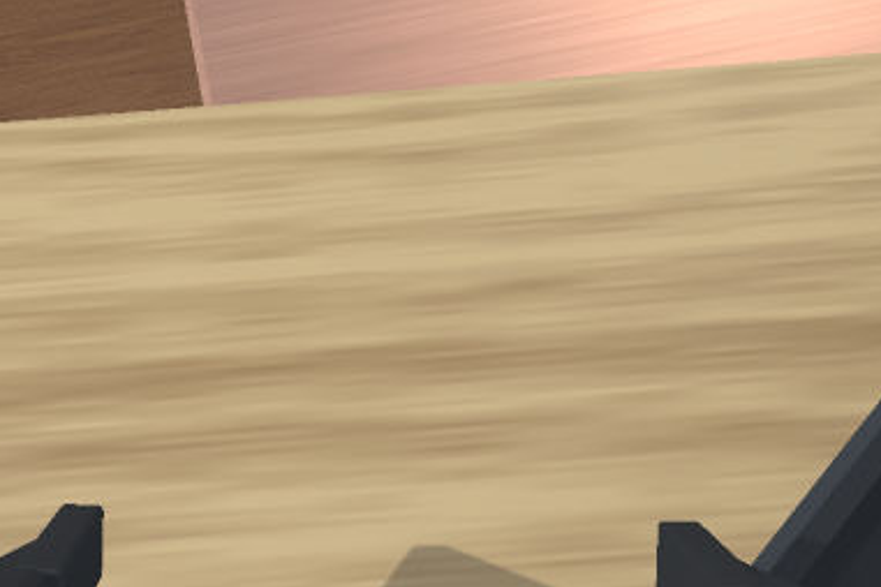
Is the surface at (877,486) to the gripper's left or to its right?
right
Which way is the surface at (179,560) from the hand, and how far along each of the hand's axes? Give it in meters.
0.033 left, then 0.013 down, then 0.031 forward
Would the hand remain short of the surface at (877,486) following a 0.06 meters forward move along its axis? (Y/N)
N
